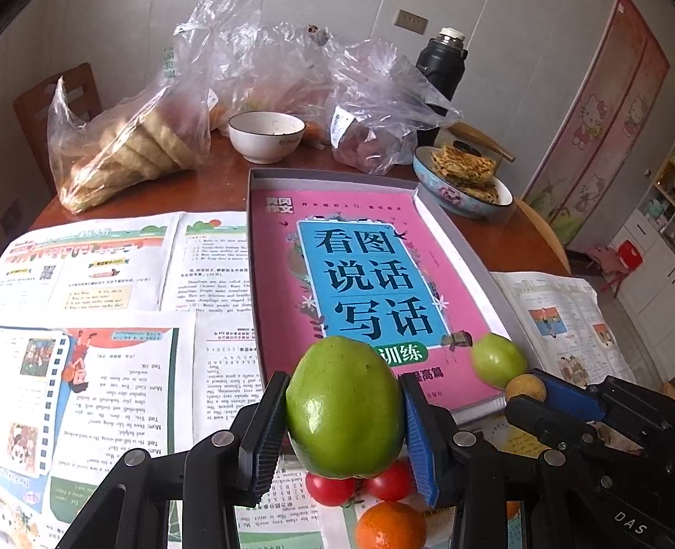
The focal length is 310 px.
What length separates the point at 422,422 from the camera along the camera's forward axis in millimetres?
83

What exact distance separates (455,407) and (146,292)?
27.4 cm

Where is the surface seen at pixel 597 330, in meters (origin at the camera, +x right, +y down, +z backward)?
(0.405, 0.077, -0.346)

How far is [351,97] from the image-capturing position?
408 millimetres

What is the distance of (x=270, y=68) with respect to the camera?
381mm

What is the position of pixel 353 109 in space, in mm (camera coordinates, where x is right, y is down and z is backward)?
(22, -246, -411)

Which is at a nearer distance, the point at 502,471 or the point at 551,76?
the point at 502,471

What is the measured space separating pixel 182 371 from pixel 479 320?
0.888ft

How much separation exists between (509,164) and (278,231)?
1541 mm

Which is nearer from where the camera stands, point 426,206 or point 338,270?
point 338,270

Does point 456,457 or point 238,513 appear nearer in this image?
point 456,457

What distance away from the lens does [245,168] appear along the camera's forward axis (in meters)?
0.410

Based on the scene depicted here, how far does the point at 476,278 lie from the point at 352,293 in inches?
5.53

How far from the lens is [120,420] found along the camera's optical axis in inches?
6.02

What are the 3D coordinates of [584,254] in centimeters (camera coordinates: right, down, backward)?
(222.7, -24.2, -211.6)

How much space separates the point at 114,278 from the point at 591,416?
1.261ft

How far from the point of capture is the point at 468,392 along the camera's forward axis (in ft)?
0.716

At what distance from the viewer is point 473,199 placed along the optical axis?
1.320 ft

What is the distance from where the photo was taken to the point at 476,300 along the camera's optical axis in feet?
0.982

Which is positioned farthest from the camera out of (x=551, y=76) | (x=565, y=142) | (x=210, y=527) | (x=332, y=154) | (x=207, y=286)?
(x=565, y=142)

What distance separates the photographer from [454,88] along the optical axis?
54.4cm

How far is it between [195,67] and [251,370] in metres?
0.325

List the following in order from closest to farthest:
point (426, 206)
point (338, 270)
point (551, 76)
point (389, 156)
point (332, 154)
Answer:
point (338, 270) < point (426, 206) < point (389, 156) < point (332, 154) < point (551, 76)
